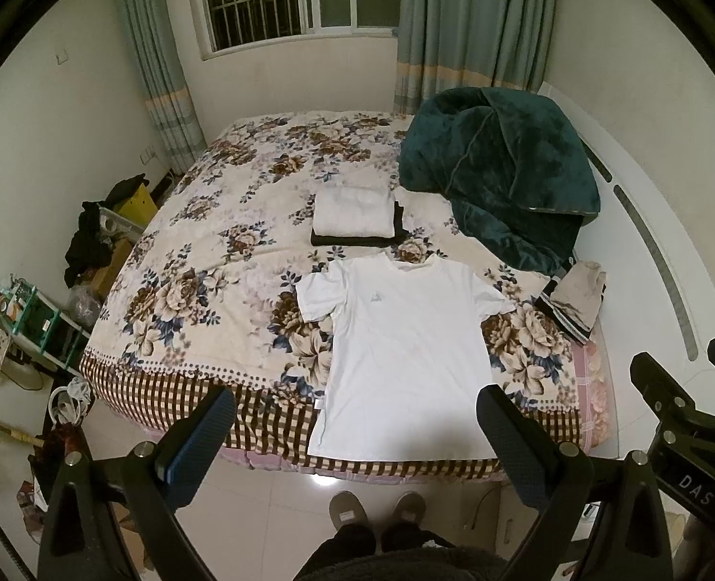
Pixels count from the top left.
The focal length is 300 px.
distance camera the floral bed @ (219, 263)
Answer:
92.7 centimeters
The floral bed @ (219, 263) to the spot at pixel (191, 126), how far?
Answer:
169.0 centimeters
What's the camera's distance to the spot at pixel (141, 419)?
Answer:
68.5 centimeters
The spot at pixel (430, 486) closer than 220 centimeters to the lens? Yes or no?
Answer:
yes
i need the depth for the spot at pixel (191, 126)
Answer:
179.0 centimeters
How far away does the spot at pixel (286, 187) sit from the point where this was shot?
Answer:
113.8 centimeters
